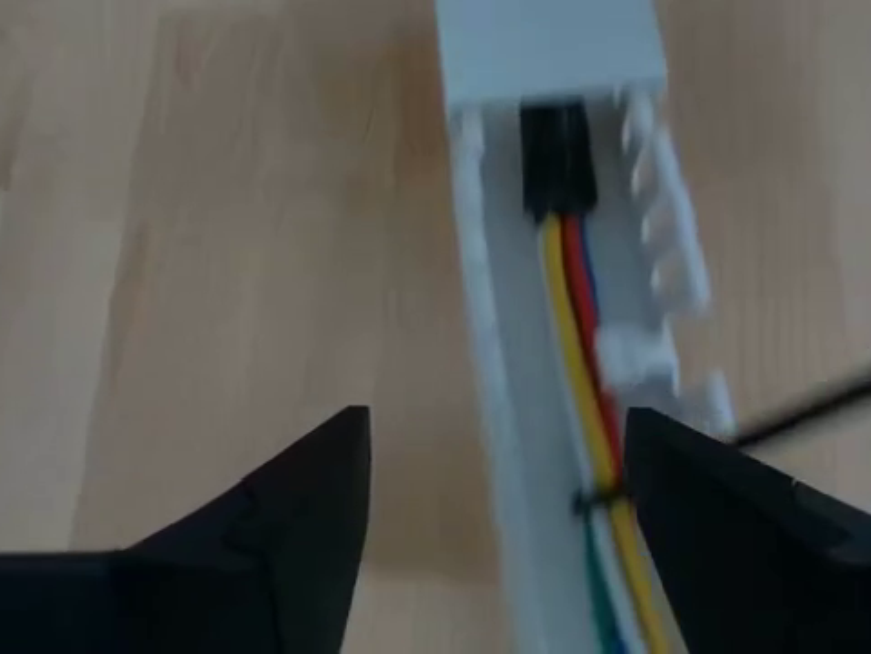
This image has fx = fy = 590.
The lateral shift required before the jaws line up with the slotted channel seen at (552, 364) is 0.021 metres right.
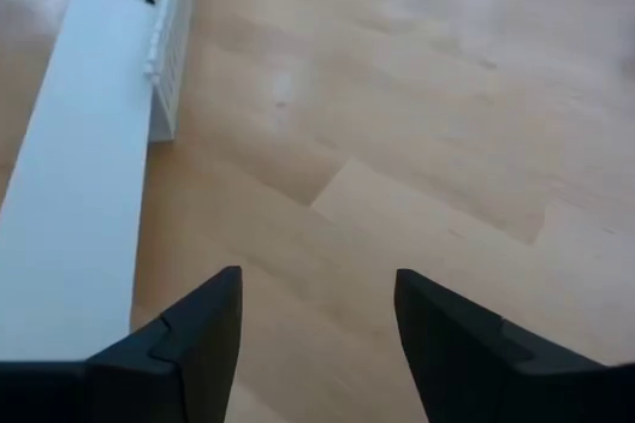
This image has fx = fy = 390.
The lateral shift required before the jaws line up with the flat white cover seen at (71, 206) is 0.094 metres left.
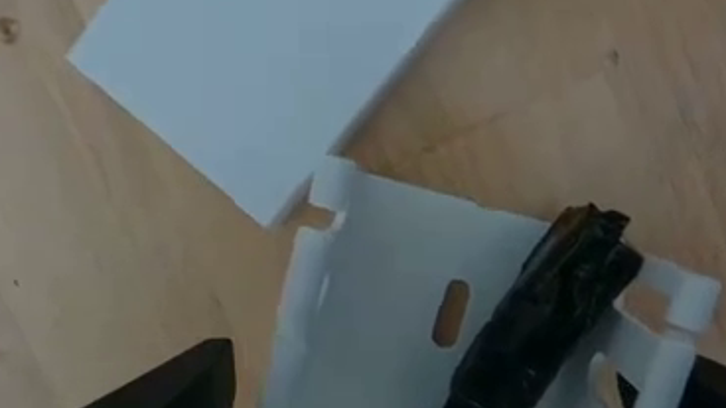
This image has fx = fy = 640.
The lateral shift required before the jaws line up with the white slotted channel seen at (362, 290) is 0.011 metres left.
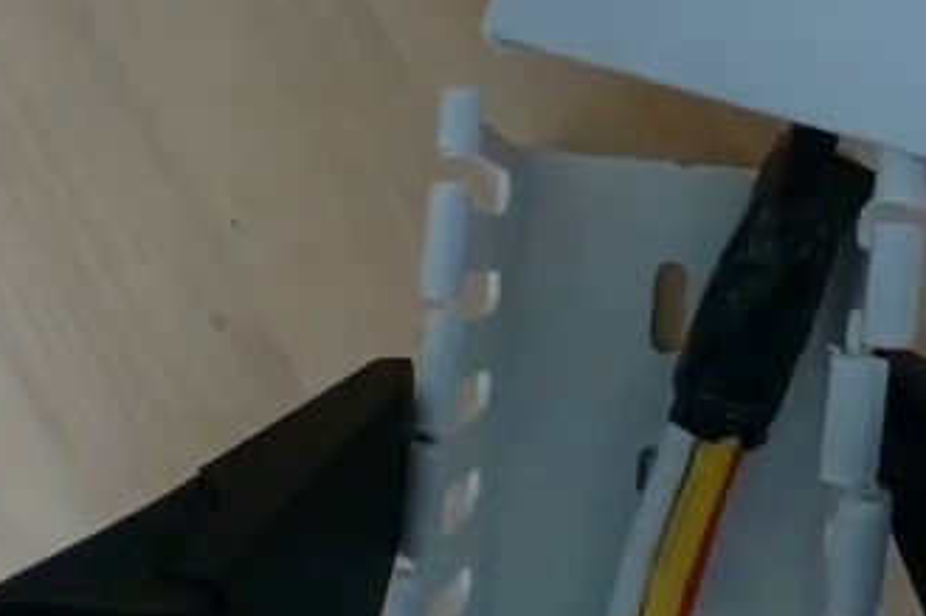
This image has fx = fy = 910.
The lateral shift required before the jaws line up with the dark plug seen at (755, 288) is 0.014 metres right.
